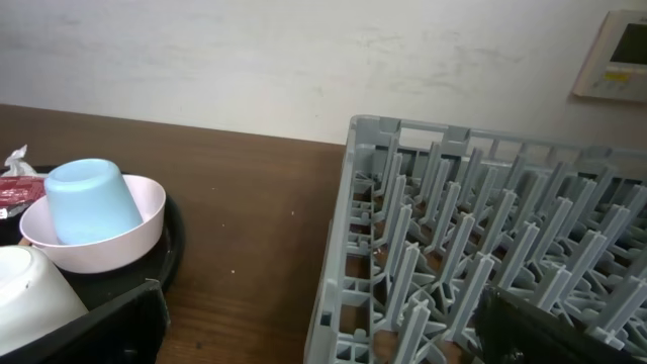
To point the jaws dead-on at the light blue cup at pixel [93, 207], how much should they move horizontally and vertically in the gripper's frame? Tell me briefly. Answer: You'd move 19.8 cm left and 6.7 cm down.
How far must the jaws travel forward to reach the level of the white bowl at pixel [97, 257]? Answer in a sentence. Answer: The along-axis distance from the fingertips to the white bowl at pixel [97, 257] works out to 15.3 cm.
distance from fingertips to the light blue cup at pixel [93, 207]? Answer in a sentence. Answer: The light blue cup at pixel [93, 207] sits 27.2 cm from the gripper's fingertips.
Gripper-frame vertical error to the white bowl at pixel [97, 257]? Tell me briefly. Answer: It's 10.4 cm down in the gripper's frame.
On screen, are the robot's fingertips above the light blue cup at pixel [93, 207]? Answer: No.
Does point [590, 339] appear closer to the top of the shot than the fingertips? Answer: No.
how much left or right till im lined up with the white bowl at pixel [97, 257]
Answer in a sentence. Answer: The off-center distance of the white bowl at pixel [97, 257] from the gripper centerline is 19.2 cm left.
